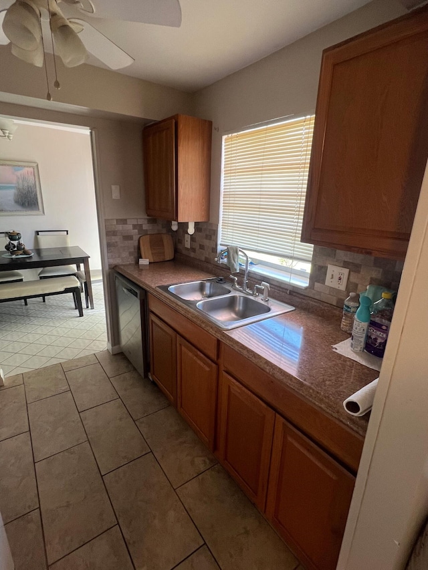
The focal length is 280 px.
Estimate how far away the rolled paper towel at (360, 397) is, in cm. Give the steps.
Edge pixels: (343, 405), (378, 381)
Actual span ≈ 12.7 cm
Apparent span = √((378 − 343)² + (405 − 381)²) = 42 px
Distance from the camera = focal length × actual span / apparent span = 280 × 12.7 / 42 = 84.7 cm
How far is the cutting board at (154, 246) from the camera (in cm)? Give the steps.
Edge pixels: (139, 248), (174, 248)
Actual span ≈ 33.9 cm
Apparent span = 174 − 139 = 35 px
Distance from the camera = focal length × actual span / apparent span = 280 × 33.9 / 35 = 271.2 cm
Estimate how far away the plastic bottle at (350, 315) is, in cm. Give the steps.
Edge pixels: (354, 292), (343, 331)
Actual span ≈ 19.5 cm
Apparent span = √((354 − 343)² + (331 − 292)²) = 41 px
Distance from the camera = focal length × actual span / apparent span = 280 × 19.5 / 41 = 133.2 cm
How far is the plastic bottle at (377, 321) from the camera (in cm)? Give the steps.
Edge pixels: (386, 291), (372, 355)
Actual span ≈ 26.5 cm
Apparent span = √((386 − 372)² + (355 − 291)²) = 66 px
Distance from the camera = focal length × actual span / apparent span = 280 × 26.5 / 66 = 112.4 cm
